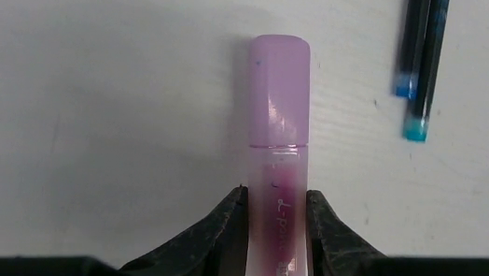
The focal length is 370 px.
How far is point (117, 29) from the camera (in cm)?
14.0
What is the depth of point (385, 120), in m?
0.180
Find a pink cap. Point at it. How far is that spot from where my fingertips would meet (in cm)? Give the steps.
Where the fingertips would meet: pixel (278, 198), depth ≈ 14.9 cm
Pink cap: pixel (281, 57), depth ≈ 13.2 cm
Forward = object depth - fingertip depth = 13.2 - 14.9 = -1.7 cm
Right of the fingertips ≈ 0.2 cm
Down from the fingertips ≈ -5.3 cm
Distance = sqrt(forward^2 + right^2 + down^2) = sqrt((-1.7)^2 + 0.2^2 + (-5.3)^2) = 5.6 cm
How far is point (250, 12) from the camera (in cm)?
15.3
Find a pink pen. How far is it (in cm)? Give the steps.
Location: (278, 132)
Opposite edges: (248, 184), (306, 185)
Size in pixels = sqrt((306 - 248)^2 + (185 - 184)^2) = 58 px
Physical size ≈ 2.3 cm
Distance from the camera = focal length * physical size / size in pixels = 370 * 2.3 / 58 = 14.7 cm
